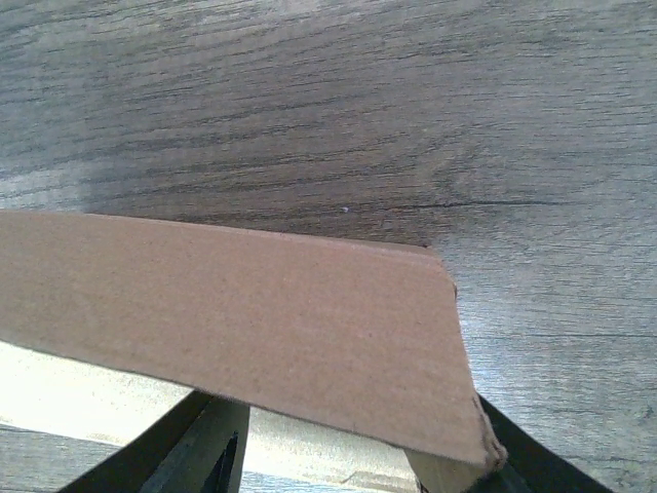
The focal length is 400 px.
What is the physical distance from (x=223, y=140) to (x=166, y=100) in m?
0.035

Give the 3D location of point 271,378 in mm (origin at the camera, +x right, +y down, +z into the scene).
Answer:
(-10, 24, 73)

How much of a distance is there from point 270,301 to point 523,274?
0.126 metres

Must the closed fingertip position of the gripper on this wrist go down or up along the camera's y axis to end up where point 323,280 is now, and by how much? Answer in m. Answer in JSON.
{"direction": "up", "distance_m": 0.025}

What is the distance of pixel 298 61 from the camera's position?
0.585ft

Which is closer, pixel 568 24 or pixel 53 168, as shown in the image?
pixel 568 24

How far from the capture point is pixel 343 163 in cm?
18.1

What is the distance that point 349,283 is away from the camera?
0.108 metres

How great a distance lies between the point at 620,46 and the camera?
0.155 m

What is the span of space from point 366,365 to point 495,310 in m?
0.121

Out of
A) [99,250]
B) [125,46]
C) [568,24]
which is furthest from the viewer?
[125,46]

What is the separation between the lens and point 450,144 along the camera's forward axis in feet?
0.563

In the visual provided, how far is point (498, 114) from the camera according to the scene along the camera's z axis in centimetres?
16.6

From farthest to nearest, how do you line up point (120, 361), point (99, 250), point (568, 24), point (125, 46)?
point (125, 46) → point (568, 24) → point (99, 250) → point (120, 361)

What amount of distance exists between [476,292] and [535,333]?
0.031 metres

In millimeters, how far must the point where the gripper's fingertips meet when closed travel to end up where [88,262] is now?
75

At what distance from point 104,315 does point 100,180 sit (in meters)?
0.145

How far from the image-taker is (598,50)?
156mm

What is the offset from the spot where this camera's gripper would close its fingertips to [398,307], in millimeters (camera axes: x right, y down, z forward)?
(16, -19, 3)

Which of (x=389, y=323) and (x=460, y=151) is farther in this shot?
(x=460, y=151)

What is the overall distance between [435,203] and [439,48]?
0.065 m

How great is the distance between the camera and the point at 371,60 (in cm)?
17.3

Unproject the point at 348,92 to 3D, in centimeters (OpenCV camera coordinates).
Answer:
(1.0, -6.8, 17.6)

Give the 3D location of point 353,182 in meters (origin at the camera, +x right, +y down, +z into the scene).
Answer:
(0.012, -0.029, 0.182)

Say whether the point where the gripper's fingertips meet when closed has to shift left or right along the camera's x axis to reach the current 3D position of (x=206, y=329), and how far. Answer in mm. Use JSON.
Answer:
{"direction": "left", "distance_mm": 27}

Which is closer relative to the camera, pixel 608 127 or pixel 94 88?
pixel 608 127

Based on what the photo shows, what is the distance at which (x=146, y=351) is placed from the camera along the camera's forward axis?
7.8cm
